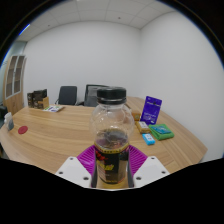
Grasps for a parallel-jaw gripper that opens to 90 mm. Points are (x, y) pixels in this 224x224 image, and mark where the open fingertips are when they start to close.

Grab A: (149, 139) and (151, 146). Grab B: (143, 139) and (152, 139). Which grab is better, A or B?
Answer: B

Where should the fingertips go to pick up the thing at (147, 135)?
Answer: [[144, 143], [155, 142]]

